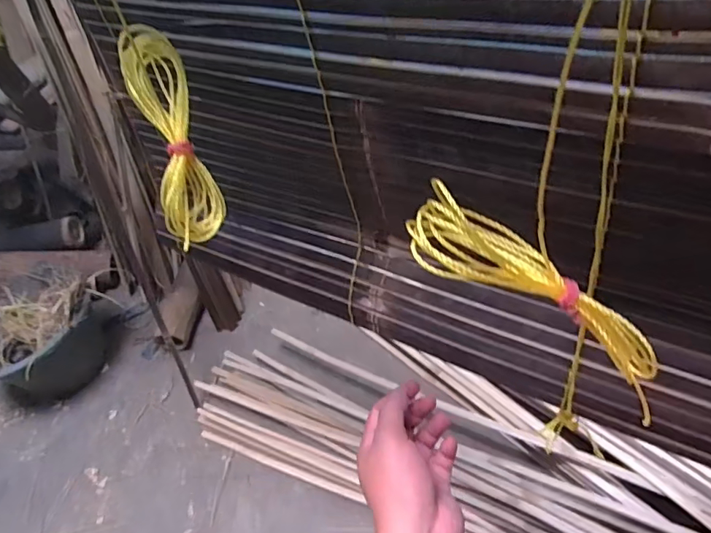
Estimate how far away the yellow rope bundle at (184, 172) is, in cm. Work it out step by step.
Edges: (140, 24), (204, 242)
Actual span ≈ 10.3 cm
Apparent span = √((204 − 140)² + (242 − 24)²) = 227 px
Focal length ≈ 510 px
Depth = focal length × actual span ÷ apparent span = 510 × 10.3 ÷ 227 = 23.1 cm
